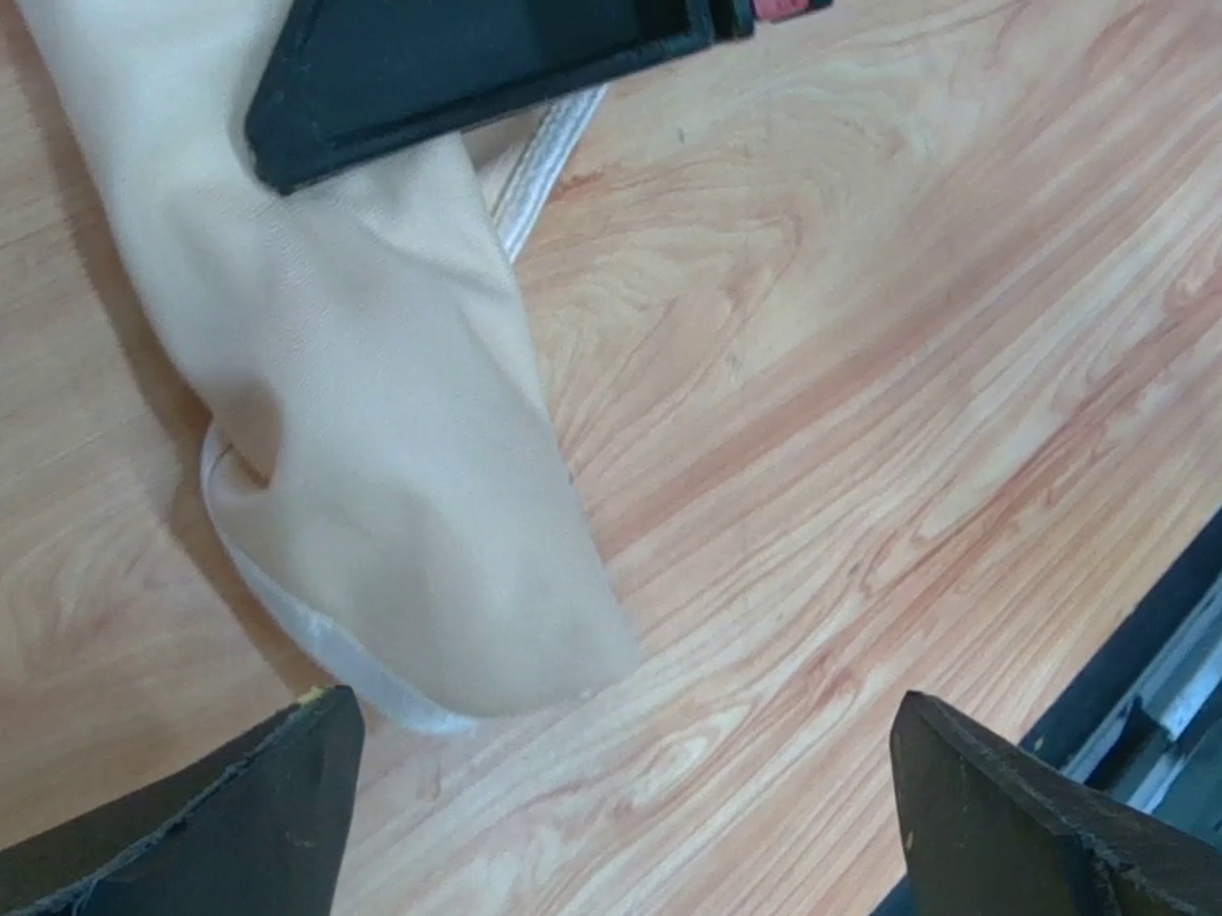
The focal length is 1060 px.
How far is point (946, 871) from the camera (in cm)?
12.3
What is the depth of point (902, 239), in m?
0.294
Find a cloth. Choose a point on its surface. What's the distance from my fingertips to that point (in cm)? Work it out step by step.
Where the fingertips would meet: pixel (626, 726), depth ~ 14.9 cm
Cloth: pixel (331, 298), depth ~ 18.0 cm
Ahead = object depth - fingertip depth = 18.0 - 14.9 = 3.1 cm
Right of the fingertips ~ -5.1 cm
Down from the fingertips ~ -6.9 cm
Straight-line distance = sqrt(ahead**2 + right**2 + down**2) = sqrt(3.1**2 + (-5.1)**2 + (-6.9)**2) = 9.1 cm
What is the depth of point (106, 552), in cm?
18.6
